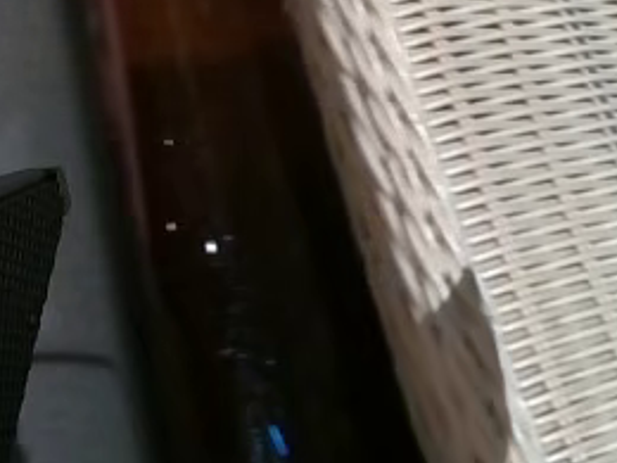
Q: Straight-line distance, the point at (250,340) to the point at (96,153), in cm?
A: 6.8cm
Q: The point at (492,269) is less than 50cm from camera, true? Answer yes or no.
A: yes
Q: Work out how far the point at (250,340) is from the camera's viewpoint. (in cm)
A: 23.0cm
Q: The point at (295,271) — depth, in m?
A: 0.238m
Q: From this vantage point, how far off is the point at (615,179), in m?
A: 0.286m
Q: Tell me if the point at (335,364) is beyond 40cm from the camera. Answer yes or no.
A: no
